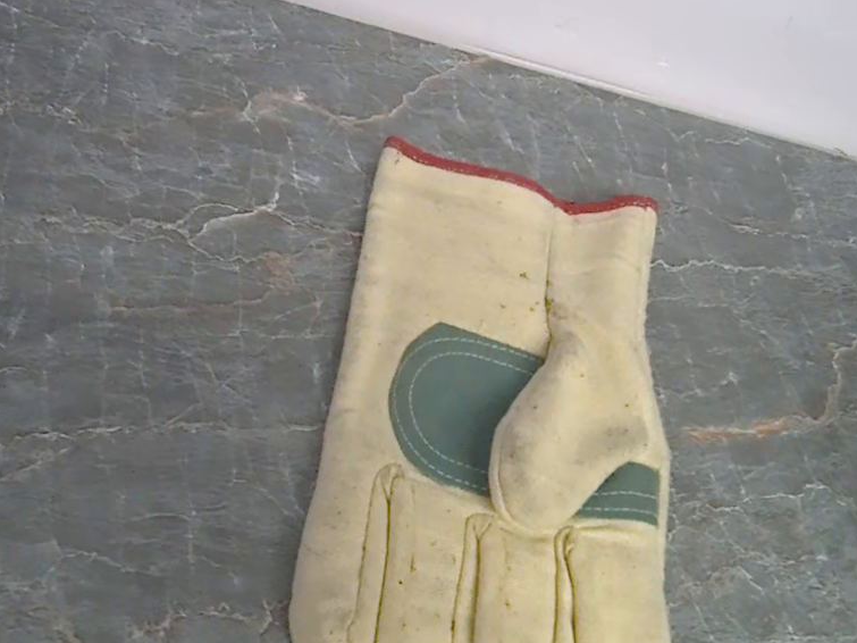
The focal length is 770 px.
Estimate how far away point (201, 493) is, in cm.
26.8
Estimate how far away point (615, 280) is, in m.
0.329
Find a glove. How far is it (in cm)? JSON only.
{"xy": [477, 582], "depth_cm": 26.5}
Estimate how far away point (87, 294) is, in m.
0.290
